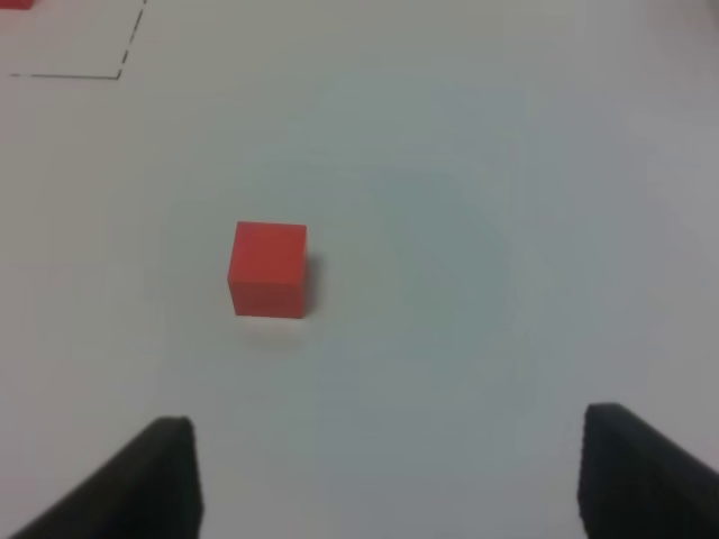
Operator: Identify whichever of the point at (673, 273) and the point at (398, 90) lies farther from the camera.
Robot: The point at (398, 90)
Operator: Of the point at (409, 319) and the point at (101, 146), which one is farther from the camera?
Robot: The point at (101, 146)
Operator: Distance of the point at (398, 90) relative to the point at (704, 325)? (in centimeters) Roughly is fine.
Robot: About 27 cm
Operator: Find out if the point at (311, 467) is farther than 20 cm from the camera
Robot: Yep
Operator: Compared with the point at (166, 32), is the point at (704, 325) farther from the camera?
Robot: Nope
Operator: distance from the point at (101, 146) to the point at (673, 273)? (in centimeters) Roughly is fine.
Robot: About 39 cm
